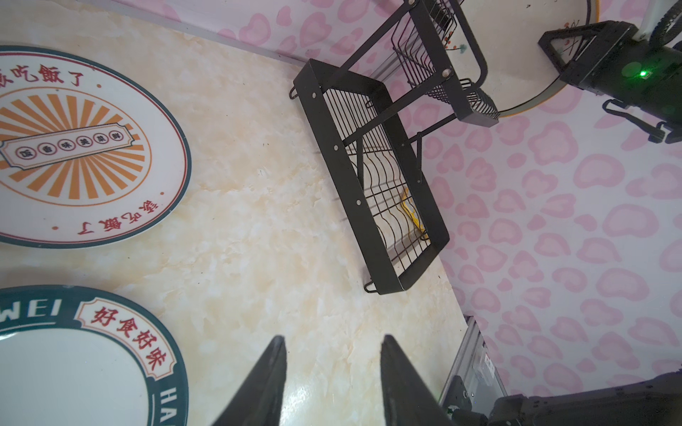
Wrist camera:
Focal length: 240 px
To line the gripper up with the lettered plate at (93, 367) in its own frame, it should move 18.7 cm left and 10.0 cm down.
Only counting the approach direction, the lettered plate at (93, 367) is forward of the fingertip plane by 5.8 cm.
